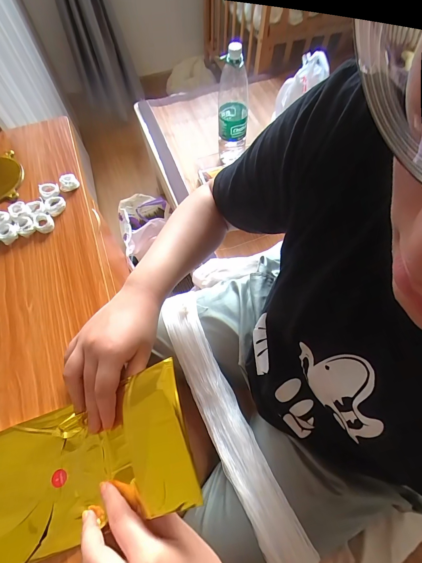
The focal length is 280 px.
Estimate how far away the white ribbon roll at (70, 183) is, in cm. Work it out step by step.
Edge pixels: (58, 183), (79, 183)
True span ≈ 3.4 cm
Span in pixels = 79 - 58 = 21 px
Depth = focal length × true span / span in pixels = 280 × 3.4 / 21 = 45.3 cm
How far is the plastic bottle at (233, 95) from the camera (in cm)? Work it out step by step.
Edge pixels: (233, 41), (233, 162)
True span ≈ 34.8 cm
Span in pixels = 162 - 41 = 121 px
Depth = focal length × true span / span in pixels = 280 × 34.8 / 121 = 80.5 cm
